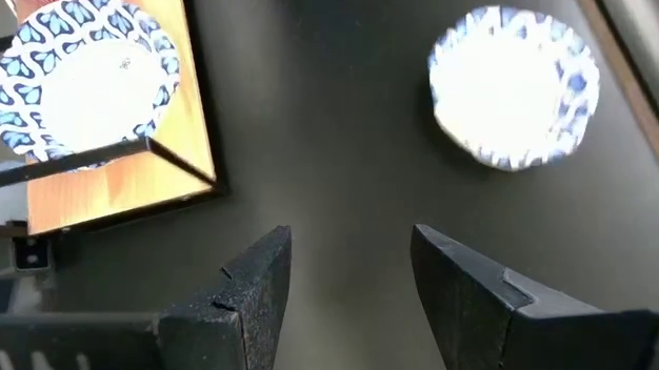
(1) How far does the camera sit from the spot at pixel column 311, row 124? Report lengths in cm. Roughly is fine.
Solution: 42 cm
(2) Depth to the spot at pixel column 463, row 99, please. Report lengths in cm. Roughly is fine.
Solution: 41 cm
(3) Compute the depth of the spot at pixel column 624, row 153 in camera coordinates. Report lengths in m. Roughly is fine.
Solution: 0.40 m
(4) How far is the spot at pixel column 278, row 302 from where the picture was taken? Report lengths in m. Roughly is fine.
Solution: 0.08 m
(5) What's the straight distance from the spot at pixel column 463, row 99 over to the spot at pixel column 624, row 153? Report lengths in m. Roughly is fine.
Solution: 0.19 m
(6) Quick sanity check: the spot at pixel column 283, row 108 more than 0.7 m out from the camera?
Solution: no
